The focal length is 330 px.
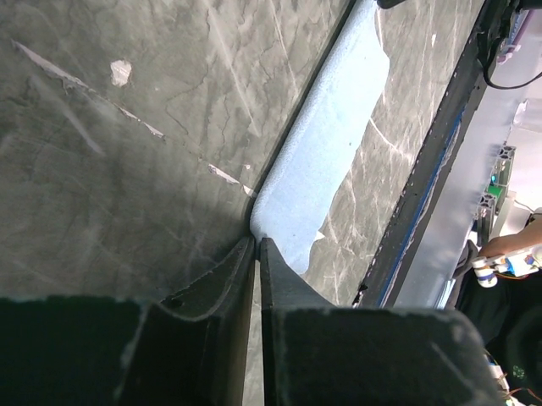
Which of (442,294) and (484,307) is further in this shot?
(484,307)

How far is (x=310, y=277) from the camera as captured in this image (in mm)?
212

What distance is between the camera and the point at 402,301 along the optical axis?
41.3 centimetres

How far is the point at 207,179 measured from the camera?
4.89 inches

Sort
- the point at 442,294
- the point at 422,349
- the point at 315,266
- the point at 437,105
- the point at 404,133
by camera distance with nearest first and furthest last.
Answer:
the point at 422,349 → the point at 315,266 → the point at 404,133 → the point at 437,105 → the point at 442,294

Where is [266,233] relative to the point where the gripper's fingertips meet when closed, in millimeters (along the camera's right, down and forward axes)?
(4, -5, 6)

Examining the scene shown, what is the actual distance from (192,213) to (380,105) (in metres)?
0.15

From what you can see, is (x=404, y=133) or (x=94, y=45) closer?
(x=94, y=45)

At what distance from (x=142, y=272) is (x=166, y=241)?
13mm

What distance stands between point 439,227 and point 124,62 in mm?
470

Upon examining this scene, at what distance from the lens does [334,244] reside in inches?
8.81

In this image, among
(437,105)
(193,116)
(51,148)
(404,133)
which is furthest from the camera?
(437,105)

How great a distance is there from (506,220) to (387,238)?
33.51 inches

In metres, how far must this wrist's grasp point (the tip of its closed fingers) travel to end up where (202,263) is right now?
0.03

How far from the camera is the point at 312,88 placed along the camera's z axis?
0.494ft

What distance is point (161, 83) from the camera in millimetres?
99

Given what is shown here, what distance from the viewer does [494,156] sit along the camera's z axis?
0.67 meters

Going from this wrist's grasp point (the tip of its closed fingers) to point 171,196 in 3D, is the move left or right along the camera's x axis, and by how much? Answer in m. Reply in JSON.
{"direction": "left", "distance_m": 0.028}

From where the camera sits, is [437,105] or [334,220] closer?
[334,220]

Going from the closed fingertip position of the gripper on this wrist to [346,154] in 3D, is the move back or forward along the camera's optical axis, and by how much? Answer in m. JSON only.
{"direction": "forward", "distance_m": 0.045}

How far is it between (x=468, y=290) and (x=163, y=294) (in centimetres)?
108.8

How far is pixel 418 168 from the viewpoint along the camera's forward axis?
31.1 cm

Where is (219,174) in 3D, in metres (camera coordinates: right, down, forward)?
(-0.019, -0.012, 0.128)

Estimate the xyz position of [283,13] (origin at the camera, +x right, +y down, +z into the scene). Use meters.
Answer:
(0.005, -0.074, 0.127)

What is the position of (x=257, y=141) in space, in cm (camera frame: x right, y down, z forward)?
(-0.5, -2.6, 13.8)

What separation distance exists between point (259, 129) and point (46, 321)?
11.4 cm

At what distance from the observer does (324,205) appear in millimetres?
193
